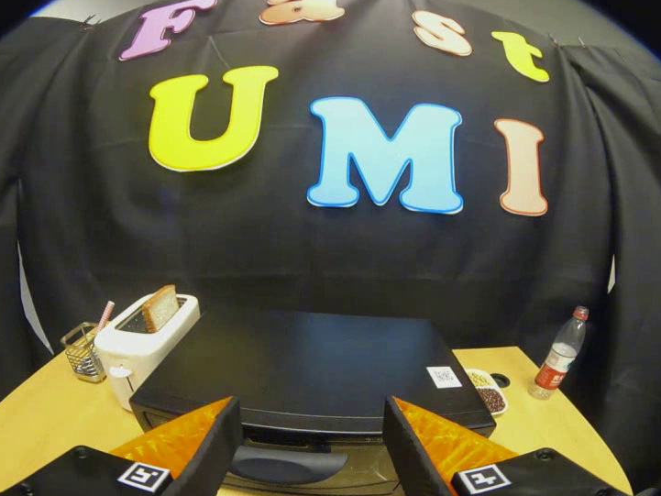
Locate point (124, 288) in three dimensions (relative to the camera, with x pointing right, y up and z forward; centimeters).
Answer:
(-51.8, -10.0, 60.3)

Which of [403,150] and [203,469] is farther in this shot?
[403,150]

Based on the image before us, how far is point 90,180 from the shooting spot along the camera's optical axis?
0.56 metres

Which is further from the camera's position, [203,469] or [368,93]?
[368,93]

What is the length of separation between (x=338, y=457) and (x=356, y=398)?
0.214 ft

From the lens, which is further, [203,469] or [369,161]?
[369,161]

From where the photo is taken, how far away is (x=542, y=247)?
659 millimetres

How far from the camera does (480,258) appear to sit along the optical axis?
2.165ft

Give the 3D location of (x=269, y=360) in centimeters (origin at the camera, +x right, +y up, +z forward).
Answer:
(-5.9, -12.6, 26.6)

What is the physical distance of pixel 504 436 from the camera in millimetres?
318

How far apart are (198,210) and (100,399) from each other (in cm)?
48.7

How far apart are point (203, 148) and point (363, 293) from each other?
0.52 meters

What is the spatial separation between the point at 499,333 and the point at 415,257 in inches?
14.71

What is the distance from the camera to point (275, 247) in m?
0.62

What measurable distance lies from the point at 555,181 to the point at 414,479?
87.2cm

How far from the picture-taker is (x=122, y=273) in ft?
1.96

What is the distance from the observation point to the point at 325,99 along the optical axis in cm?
58.7

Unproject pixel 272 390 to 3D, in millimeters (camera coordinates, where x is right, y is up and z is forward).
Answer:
(-49, -136, 219)

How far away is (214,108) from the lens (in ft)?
1.87

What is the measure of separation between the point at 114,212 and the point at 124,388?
1.646 feet

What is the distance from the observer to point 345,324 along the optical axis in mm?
365
